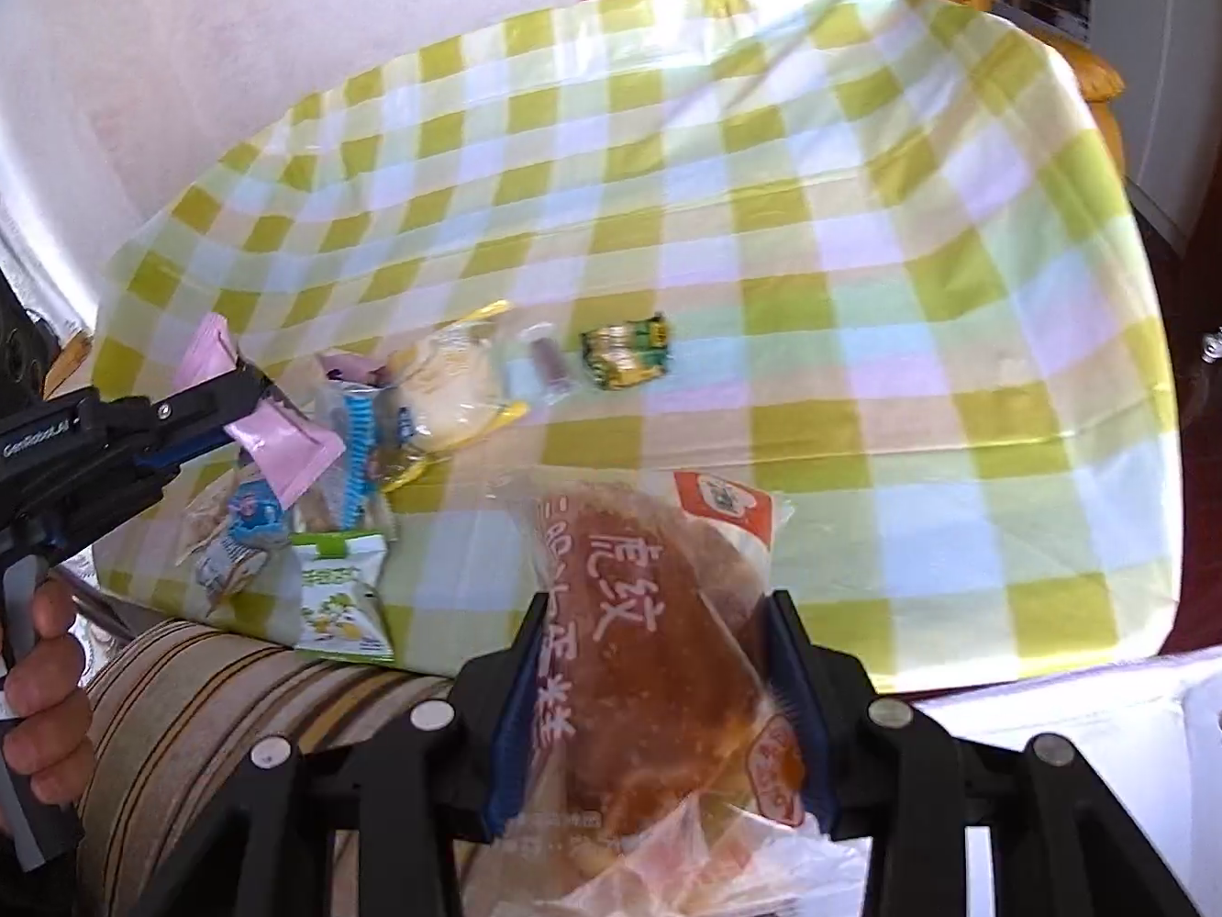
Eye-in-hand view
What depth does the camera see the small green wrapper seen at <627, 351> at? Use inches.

Roughly 12in.

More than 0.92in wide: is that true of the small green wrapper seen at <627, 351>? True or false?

true

